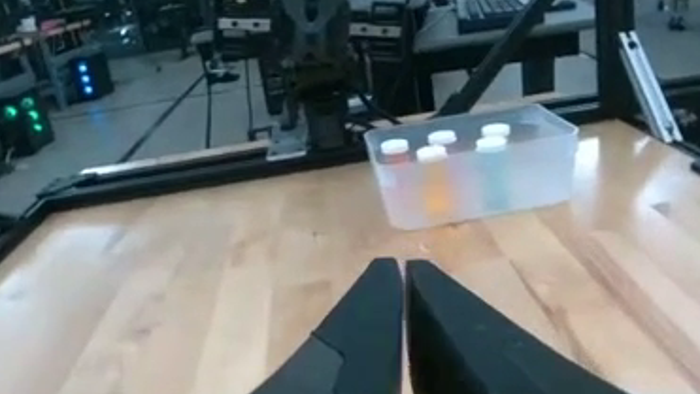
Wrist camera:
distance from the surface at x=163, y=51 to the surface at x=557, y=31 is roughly 4431 millimetres
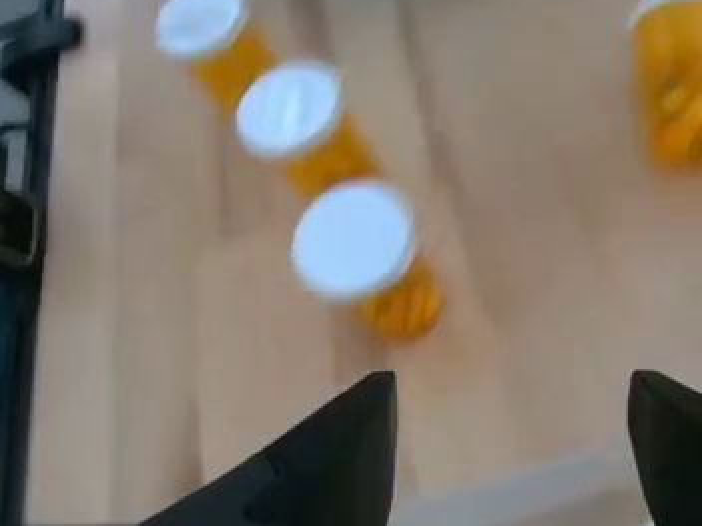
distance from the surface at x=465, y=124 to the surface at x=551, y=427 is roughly 154 millimetres
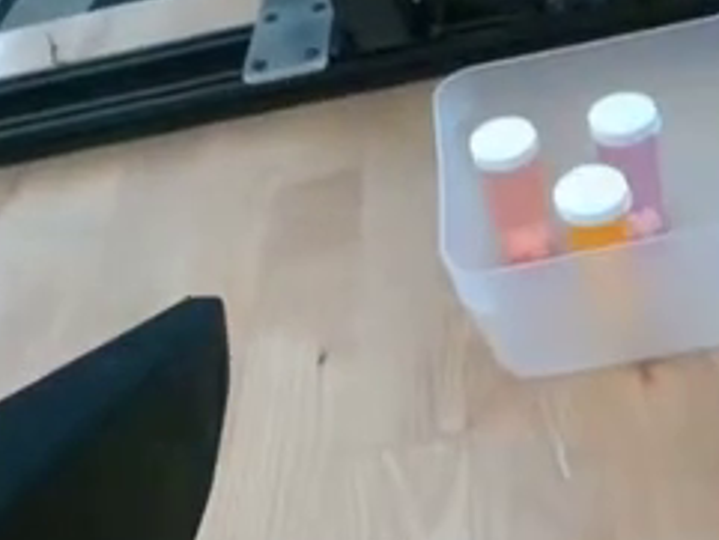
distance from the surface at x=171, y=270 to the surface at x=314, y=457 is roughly 146 millimetres
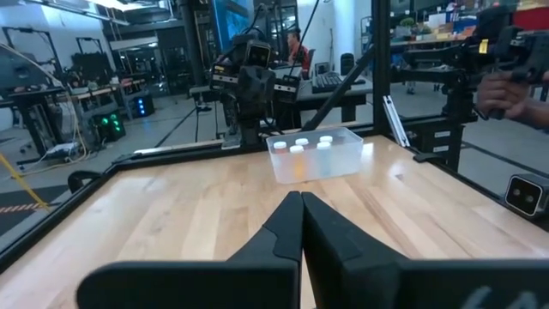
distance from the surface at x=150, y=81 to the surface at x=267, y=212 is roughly 5067 millimetres
